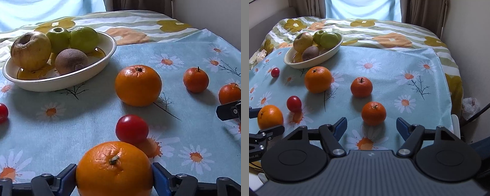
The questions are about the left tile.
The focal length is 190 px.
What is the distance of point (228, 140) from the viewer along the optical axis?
19.4cm

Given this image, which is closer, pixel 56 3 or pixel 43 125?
pixel 43 125

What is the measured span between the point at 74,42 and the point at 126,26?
0.77 metres

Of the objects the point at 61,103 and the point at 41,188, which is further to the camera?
the point at 61,103

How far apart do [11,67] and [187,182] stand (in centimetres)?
32.6

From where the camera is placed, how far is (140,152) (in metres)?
0.13

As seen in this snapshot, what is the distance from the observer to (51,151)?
7.47 inches

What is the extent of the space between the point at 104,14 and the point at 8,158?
116.2cm

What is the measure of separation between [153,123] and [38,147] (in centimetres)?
13.3

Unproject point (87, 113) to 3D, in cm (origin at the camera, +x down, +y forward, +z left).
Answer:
(1.9, 23.3, 4.1)

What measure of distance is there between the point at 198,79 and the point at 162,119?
0.08 metres

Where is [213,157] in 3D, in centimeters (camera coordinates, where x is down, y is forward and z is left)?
(5.9, 17.7, -9.8)

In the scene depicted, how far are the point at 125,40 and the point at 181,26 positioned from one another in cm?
37.5

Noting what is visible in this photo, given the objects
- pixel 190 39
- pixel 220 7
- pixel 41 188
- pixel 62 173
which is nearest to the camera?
pixel 41 188

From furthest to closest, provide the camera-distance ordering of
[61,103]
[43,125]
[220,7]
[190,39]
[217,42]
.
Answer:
[220,7], [190,39], [217,42], [61,103], [43,125]

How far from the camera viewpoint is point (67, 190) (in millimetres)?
104

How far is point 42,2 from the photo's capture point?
135.3cm

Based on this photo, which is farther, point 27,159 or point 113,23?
point 113,23

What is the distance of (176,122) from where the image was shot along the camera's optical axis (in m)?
0.22

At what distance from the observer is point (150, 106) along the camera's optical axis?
240 mm

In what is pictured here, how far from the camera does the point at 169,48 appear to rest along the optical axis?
378 mm

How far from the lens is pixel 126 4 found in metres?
1.42

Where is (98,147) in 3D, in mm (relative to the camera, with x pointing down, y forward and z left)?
(35, 132, 16)
